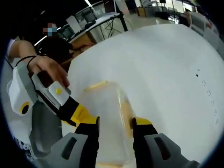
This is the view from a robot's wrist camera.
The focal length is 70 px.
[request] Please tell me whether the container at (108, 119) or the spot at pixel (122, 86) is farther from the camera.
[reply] the spot at pixel (122, 86)
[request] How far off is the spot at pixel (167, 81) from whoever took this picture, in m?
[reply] approximately 0.18 meters
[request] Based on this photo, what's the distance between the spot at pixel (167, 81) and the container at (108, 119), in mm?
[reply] approximately 203 millimeters
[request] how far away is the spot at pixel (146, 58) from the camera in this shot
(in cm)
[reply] approximately 25 centimeters
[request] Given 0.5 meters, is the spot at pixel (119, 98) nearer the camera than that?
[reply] yes
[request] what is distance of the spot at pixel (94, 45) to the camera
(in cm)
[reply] approximately 47 centimeters
